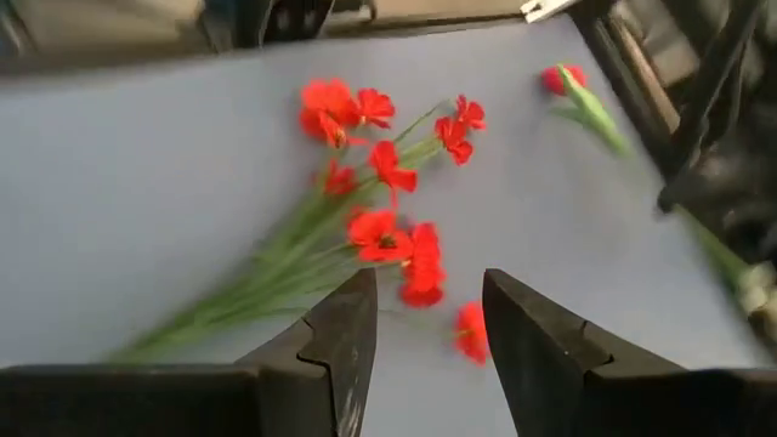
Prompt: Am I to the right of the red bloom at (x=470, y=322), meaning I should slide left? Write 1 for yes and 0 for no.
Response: 0

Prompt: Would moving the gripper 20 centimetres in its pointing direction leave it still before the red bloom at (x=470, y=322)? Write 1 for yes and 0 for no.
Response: 0

